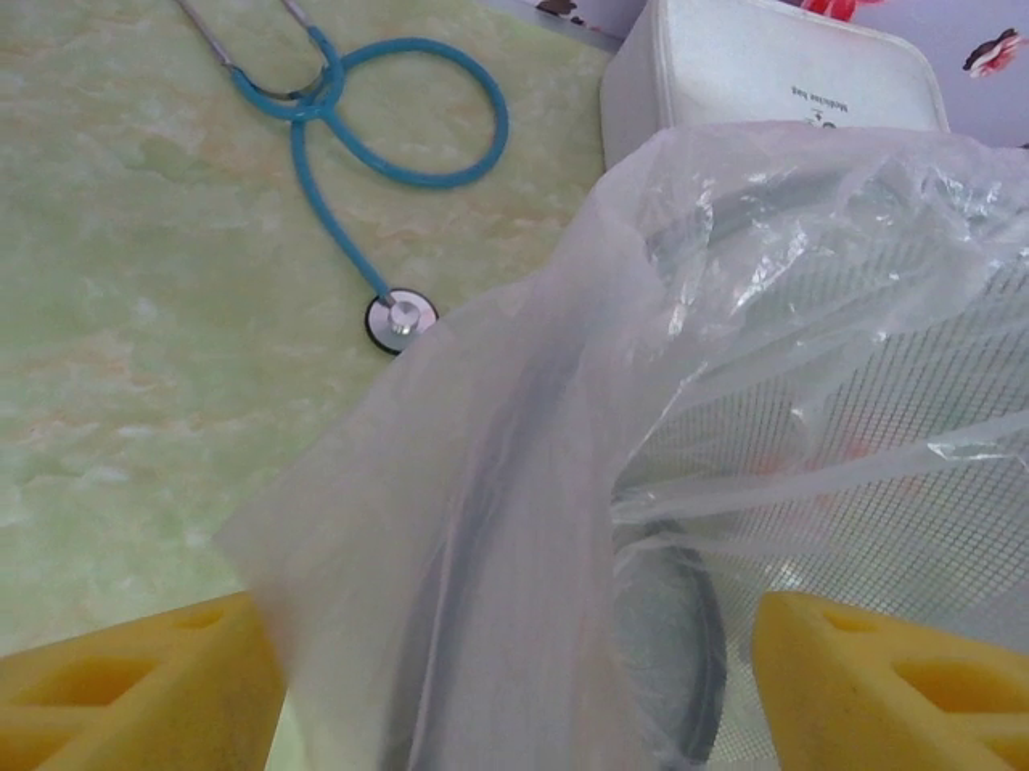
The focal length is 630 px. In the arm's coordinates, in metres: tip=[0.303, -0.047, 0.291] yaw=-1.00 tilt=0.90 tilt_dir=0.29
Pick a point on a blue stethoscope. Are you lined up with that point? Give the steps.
Blue stethoscope: pixel (397, 314)
Going straight down, the gripper lands at: (359, 601)
Error right in the picture ≈ 0.006 m
Error up in the picture ≈ 0.167 m
Picture right, in the arm's axes = (cos(yaw), sin(yaw)) = (cos(-1.00), sin(-1.00)) = (0.540, -0.841)
Picture up, in the arm's axes = (-sin(yaw), cos(yaw)) = (0.841, 0.540)
Move = error right × picture right + error up × picture up = 0.006 × (0.540, -0.841) + 0.167 × (0.841, 0.540) = (0.144, 0.085) m
Target = tip + move = (0.303, -0.047) + (0.144, 0.085) = (0.447, 0.038) m
Length of the move = √(0.144² + 0.085²) = 0.167 m
Lined up (within 0.02 m)? 0.167 ≥ 0.02, so no
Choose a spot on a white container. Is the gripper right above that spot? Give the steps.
White container: pixel (698, 63)
Going straight down, the gripper lands at: (359, 601)
Error right in the picture ≈ 0.183 m
Error up in the picture ≈ 0.344 m
Picture right, in the arm's axes = (cos(yaw), sin(yaw)) = (cos(-1.00), sin(-1.00)) = (0.540, -0.841)
Picture up, in the arm's axes = (-sin(yaw), cos(yaw)) = (0.841, 0.540)
Move = error right × picture right + error up × picture up = 0.183 × (0.540, -0.841) + 0.344 × (0.841, 0.540) = (0.388, 0.032) m
Target = tip + move = (0.303, -0.047) + (0.388, 0.032) = (0.691, -0.015) m
Length of the move = √(0.388² + 0.032²) = 0.389 m
Lined up (within 0.02 m)? 0.389 ≥ 0.02, so no
